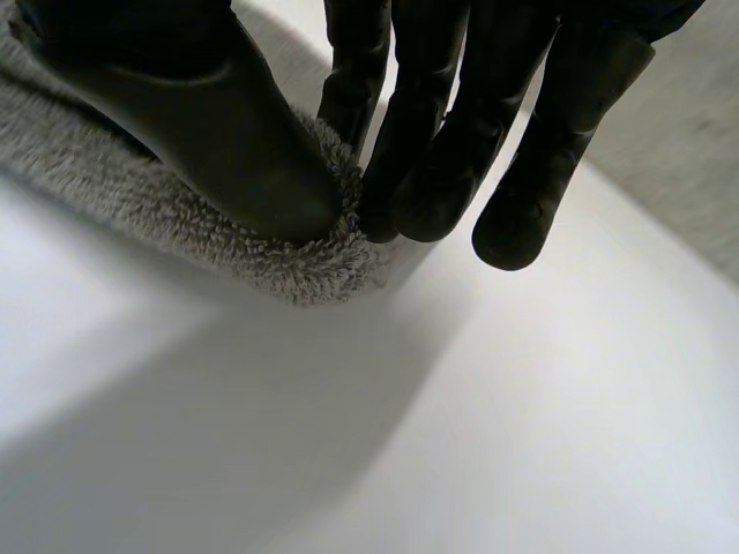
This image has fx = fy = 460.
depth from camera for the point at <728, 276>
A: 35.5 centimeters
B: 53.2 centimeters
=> B
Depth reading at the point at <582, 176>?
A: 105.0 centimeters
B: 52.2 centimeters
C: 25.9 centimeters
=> B
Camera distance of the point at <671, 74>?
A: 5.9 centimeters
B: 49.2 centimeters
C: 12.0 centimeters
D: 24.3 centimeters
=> B
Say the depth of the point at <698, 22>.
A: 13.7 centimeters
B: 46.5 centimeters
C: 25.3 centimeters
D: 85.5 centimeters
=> B
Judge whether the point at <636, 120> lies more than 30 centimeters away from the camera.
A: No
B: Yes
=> B
